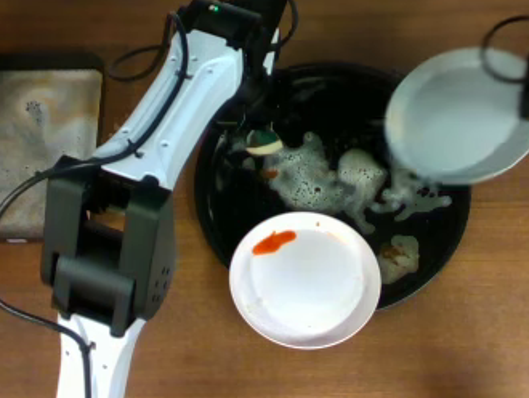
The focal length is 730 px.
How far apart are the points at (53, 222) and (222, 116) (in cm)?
32.4
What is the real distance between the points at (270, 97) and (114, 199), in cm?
30.2
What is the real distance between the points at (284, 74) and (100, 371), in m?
0.399
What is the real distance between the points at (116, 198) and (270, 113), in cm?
30.0
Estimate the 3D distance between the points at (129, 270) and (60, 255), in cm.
6.1
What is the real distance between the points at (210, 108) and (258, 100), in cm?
17.3
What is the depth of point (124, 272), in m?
0.557
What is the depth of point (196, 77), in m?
0.620
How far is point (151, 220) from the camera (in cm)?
53.2
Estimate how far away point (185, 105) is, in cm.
60.1
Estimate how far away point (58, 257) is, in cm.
57.3
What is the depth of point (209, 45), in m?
0.645
